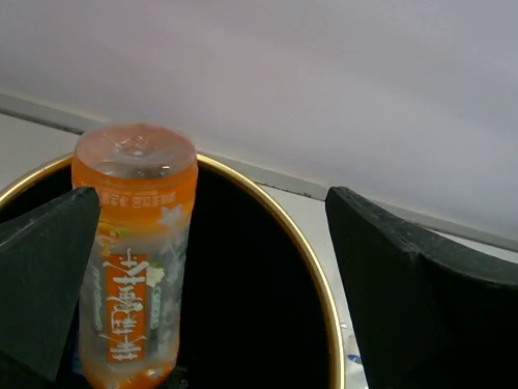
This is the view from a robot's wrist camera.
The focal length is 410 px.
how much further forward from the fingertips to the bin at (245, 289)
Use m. Roughly 0.027 m ahead of the tips.
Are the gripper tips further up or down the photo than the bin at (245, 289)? The gripper tips are further up in the photo.
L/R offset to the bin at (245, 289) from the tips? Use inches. About 0.8 in to the right.
